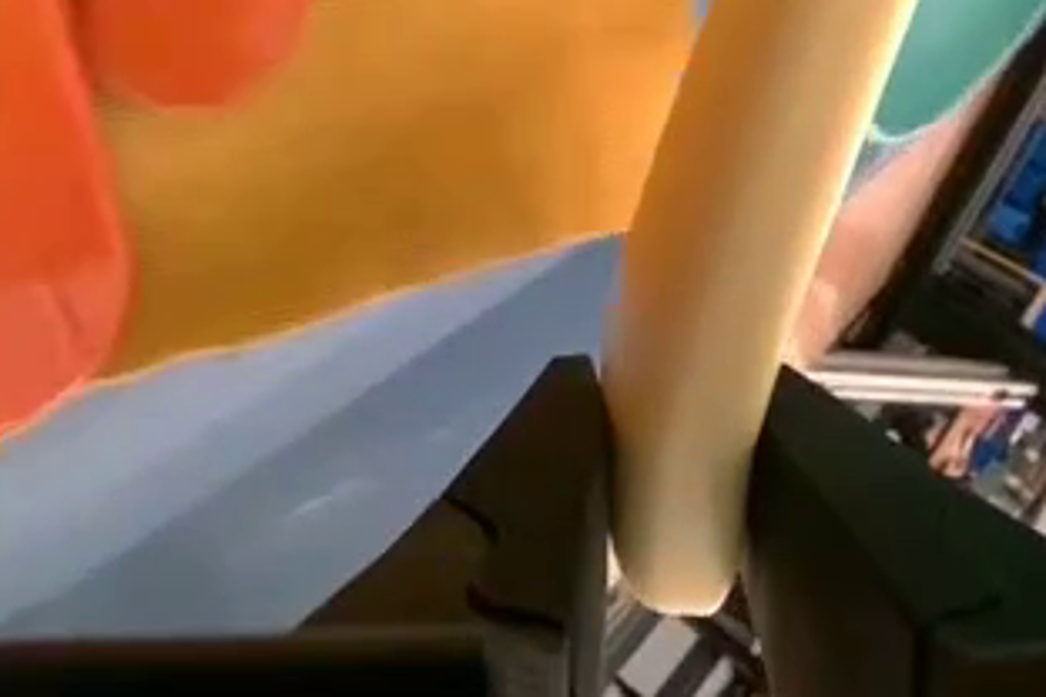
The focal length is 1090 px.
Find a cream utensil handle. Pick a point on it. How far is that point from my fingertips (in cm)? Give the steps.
Where the fingertips would meet: pixel (656, 391), depth ≈ 11.0 cm
Cream utensil handle: pixel (762, 226), depth ≈ 8.3 cm
Ahead = object depth − fingertip depth = 8.3 − 11.0 = -2.7 cm
Right of the fingertips ≈ 0.6 cm
Down from the fingertips ≈ -1.7 cm
Total distance = √(ahead² + right² + down²) = √((-2.7)² + 0.6² + (-1.7)²) = 3.2 cm
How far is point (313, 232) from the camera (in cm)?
11.8
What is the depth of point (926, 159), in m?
0.511
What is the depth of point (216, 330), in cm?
10.9
